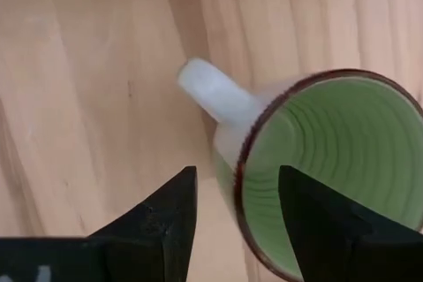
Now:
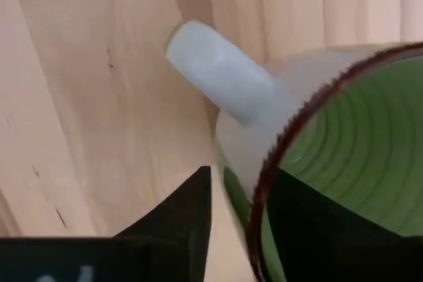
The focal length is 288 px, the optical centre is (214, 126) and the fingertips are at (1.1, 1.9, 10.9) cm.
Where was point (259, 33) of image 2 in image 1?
[246, 67]
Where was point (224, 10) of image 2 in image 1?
[219, 51]
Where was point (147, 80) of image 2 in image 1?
[158, 105]
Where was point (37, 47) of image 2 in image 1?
[75, 81]
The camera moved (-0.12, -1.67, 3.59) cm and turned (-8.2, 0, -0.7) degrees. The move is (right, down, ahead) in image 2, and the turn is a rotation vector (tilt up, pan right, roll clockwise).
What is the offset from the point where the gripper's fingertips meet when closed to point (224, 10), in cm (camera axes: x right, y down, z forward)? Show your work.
Match in image 1: (219, 51)
Lens distortion: small
Without the rotation = (219, 51) rotated by (8.2, 0, 0.7) degrees = (220, 5)
Disparity in y = 5 - 10 = -5 px, too small to triangulate
Estimated depth: about 15.8 cm
Right of the camera = (x - centre x) * depth / focal length = (224 - 214) * 15.8 / 288 = 0.5 cm
Down from the camera = (y - centre y) * depth / focal length = (10 - 126) * 15.8 / 288 = -6.4 cm
From the fingertips = (right, down, depth) - fingertips = (0.5, -6.4, 15.8) - (1.1, 1.9, 10.9) = (-0.6, -8.3, 4.9) cm
Between the fingers? no
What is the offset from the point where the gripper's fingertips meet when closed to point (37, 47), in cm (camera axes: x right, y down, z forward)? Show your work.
Match in image 1: (75, 81)
Lens distortion: small
Without the rotation = (75, 81) rotated by (8.2, 0, 0.7) degrees = (71, 36)
Disparity in x = 71 - 37 = 34 px
Pixels from centre = 71 - 214 = -143 px
Depth = (focal length * move right - pixels from centre * move ahead) / disparity = (288 * (-0.12) - (-143) * 3.59) / 34 = (-34.56 - (-513.37)) / 34 = 478.81 / 34 = 14.1 cm
Right of the camera = (x - centre x) * depth / focal length = (37 - 214) * 14.1 / 288 = -8.7 cm
Down from the camera = (y - centre y) * depth / focal length = (47 - 126) * 14.1 / 288 = -3.9 cm
From the fingertips = (right, down, depth) - fingertips = (-8.7, -3.9, 14.1) - (1.1, 1.9, 10.9) = (-9.8, -5.8, 3.2) cm
Between the fingers? no
